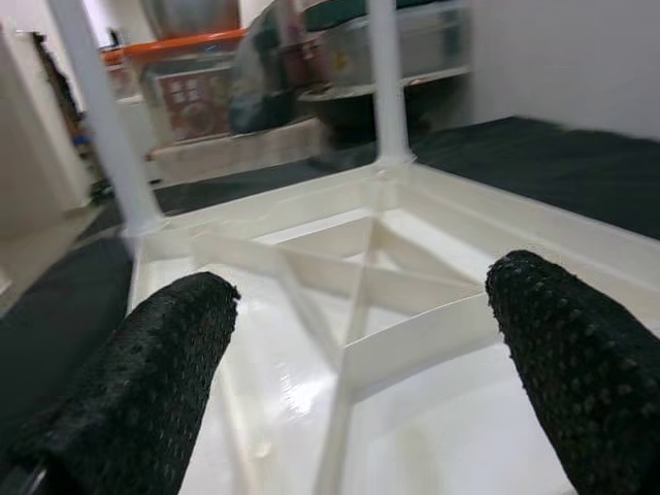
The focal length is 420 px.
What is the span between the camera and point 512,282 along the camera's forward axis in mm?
90

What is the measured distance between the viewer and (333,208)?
0.50m

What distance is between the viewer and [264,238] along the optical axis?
462mm

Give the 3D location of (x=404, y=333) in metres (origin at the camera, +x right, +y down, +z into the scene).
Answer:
(0.037, 0.047, 0.224)

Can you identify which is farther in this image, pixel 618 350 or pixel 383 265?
pixel 383 265

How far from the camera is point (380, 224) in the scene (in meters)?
0.41

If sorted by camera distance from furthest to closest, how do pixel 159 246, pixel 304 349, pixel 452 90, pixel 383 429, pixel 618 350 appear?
pixel 452 90
pixel 159 246
pixel 304 349
pixel 383 429
pixel 618 350

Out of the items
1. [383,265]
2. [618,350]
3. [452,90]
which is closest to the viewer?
[618,350]

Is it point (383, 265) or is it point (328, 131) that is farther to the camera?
point (328, 131)

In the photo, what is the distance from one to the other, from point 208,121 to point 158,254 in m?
0.85

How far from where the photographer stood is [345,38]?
2.990ft

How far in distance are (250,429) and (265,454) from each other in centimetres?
1.9

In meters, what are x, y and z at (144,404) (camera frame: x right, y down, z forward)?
(-0.028, 0.023, 0.061)

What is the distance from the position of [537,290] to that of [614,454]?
0.03m

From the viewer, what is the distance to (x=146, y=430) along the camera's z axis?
6.1 cm

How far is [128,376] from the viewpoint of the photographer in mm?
60

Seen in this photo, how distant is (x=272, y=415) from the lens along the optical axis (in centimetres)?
22.1

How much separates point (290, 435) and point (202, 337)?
5.75 inches

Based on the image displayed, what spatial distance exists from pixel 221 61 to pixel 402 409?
1.15m

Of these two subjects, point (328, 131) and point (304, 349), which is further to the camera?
point (328, 131)

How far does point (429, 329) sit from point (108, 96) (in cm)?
38.1

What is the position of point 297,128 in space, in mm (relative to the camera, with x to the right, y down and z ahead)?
(-111, -341, 1237)

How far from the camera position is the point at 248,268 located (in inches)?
14.81
